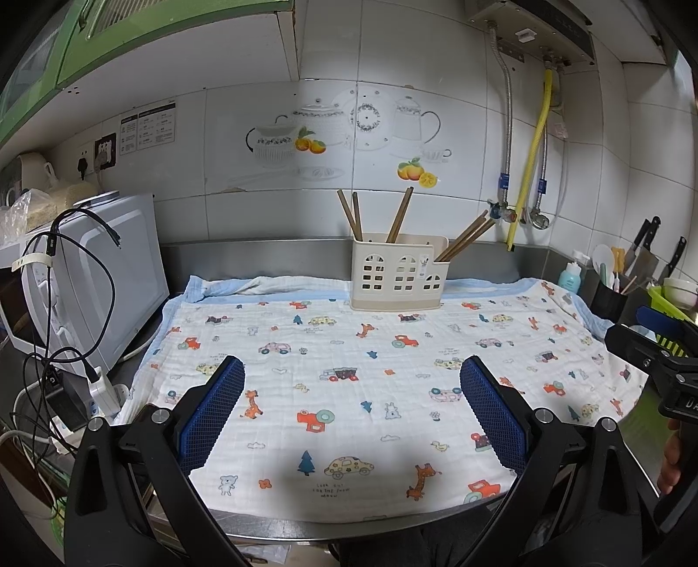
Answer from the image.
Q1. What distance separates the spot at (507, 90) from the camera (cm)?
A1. 44.2

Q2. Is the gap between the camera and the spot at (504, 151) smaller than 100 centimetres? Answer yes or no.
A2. Yes.

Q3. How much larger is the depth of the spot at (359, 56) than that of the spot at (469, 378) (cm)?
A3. 33.7

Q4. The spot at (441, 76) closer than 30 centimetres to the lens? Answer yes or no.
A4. No.

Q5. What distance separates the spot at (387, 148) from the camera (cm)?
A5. 53.6

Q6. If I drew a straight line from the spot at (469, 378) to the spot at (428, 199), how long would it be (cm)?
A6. 57.3

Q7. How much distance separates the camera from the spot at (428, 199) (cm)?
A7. 60.0

